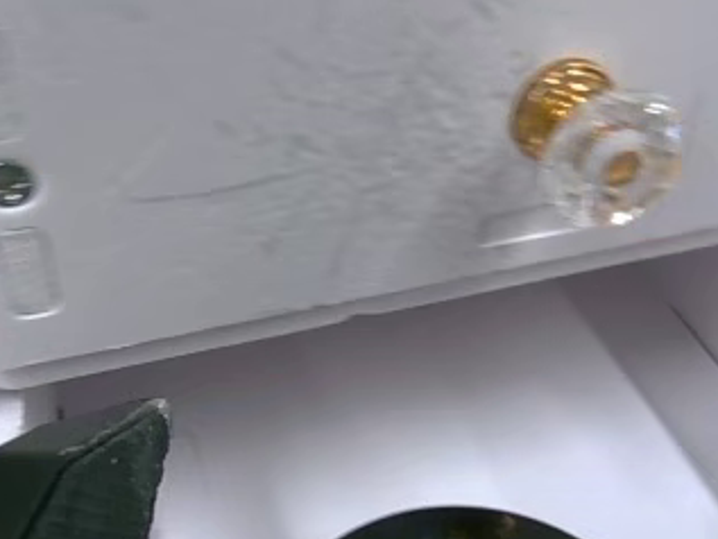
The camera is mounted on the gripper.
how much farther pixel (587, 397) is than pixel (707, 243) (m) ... 0.043
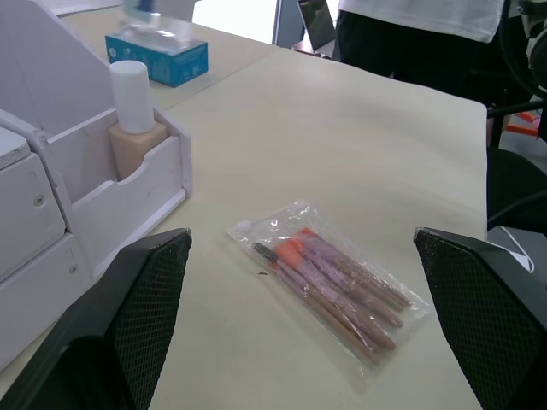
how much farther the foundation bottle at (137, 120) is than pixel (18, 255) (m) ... 0.076
